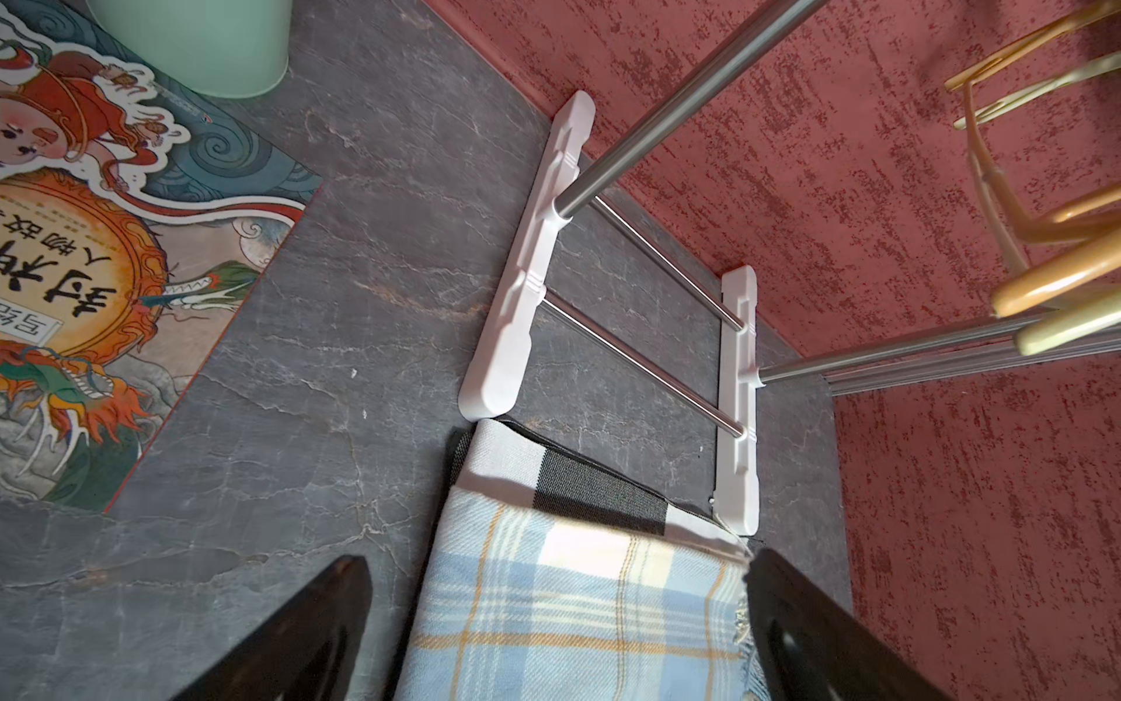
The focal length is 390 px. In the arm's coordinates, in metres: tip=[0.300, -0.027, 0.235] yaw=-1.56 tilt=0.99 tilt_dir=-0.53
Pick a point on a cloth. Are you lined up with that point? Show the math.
Cloth: pixel (562, 607)
Spot straight below the gripper: (349, 523)
Error right in the picture ≈ 0.161 m
Error up in the picture ≈ -0.065 m
Picture right, in the arm's axes = (cos(yaw), sin(yaw)) = (cos(-1.56), sin(-1.56)) = (0.011, -1.000)
Picture up, in the arm's axes = (-sin(yaw), cos(yaw)) = (1.000, 0.011)
Move = error right · picture right + error up · picture up = 0.161 · (0.011, -1.000) + (-0.065) · (1.000, 0.011) = (-0.063, -0.162) m
Target = tip + move = (0.300, -0.027) + (-0.063, -0.162) = (0.237, -0.189) m
Distance to move = √((-0.063)² + (-0.162)²) = 0.174 m
Lined up (within 0.02 m)? 0.174 ≥ 0.02, so no
